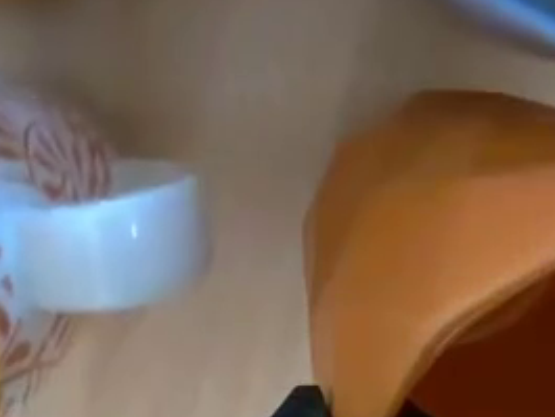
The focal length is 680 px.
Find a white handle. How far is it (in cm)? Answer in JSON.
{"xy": [112, 252], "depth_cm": 10.6}
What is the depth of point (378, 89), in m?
0.180
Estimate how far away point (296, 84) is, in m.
0.182
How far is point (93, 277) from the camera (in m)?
0.106
